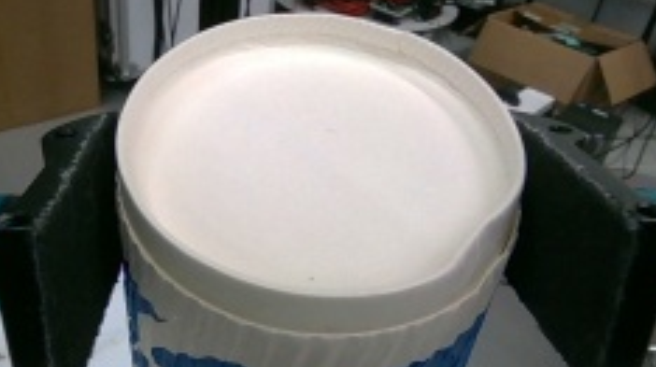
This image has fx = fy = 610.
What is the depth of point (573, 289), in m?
0.084
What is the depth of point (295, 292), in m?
0.076
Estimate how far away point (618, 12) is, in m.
2.804
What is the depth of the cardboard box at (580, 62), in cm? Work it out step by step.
True size ≈ 70.1 cm
Endpoints: (482, 29), (649, 86)
Apparent size = √((649 − 482)² + (86 − 29)²) = 176 px
Depth = focal length × true size / apparent size = 610 × 70.1 / 176 = 243.0 cm
